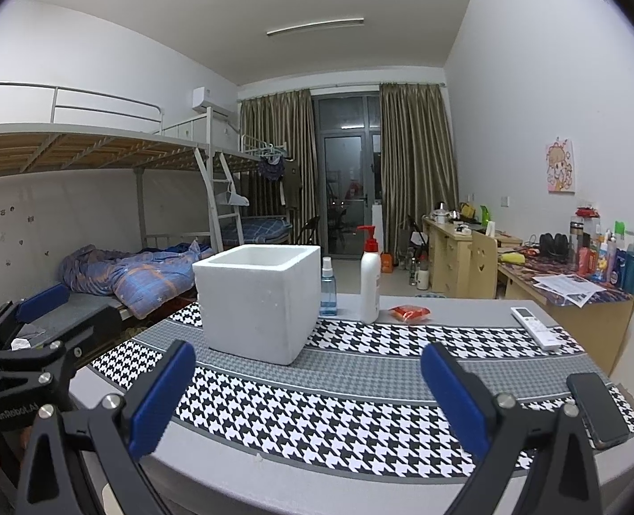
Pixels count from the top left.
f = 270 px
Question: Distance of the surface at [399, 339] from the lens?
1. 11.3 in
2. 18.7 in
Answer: 2

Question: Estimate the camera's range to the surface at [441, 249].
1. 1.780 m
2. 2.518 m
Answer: 2

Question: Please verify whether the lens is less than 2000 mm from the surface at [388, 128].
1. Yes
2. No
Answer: 2

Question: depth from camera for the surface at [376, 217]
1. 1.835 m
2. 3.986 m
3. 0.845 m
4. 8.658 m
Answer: 2

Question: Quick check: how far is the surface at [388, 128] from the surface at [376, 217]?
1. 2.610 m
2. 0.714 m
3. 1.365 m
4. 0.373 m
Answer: 3

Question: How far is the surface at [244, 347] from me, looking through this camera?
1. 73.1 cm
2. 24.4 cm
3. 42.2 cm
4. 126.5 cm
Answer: 3

